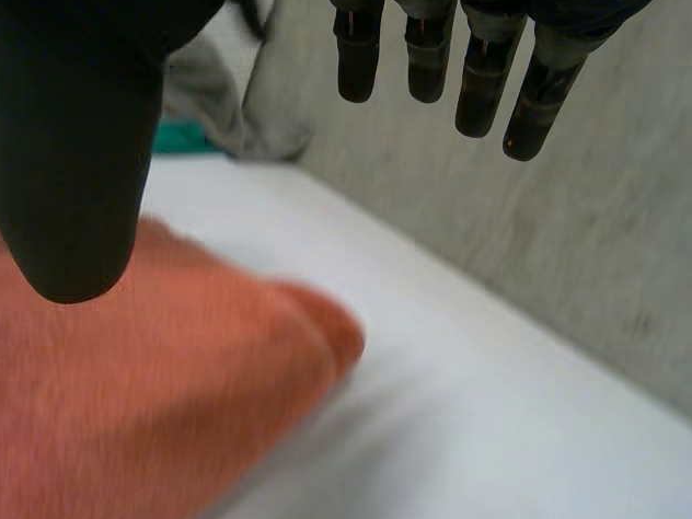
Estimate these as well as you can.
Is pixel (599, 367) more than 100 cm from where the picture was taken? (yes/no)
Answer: No
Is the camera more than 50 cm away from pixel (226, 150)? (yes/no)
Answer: Yes
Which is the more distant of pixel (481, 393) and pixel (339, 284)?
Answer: pixel (339, 284)
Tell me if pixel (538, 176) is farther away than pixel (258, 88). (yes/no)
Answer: No
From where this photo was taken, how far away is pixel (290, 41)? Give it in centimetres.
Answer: 80.1
